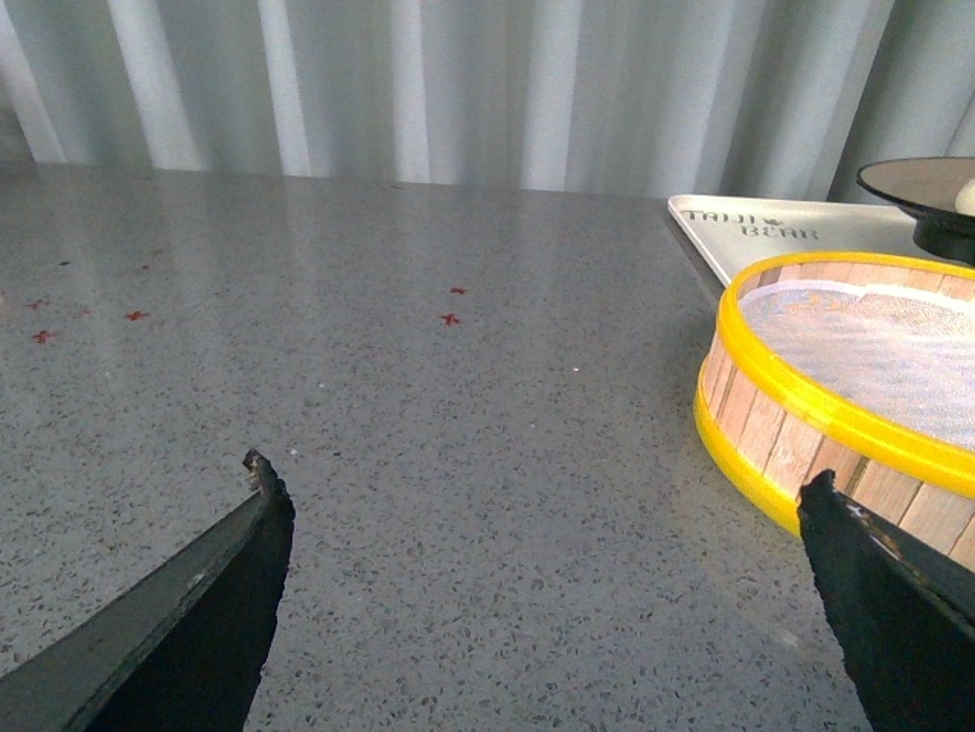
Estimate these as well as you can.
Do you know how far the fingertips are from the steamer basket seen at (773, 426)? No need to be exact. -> 19 centimetres
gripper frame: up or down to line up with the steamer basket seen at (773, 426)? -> down
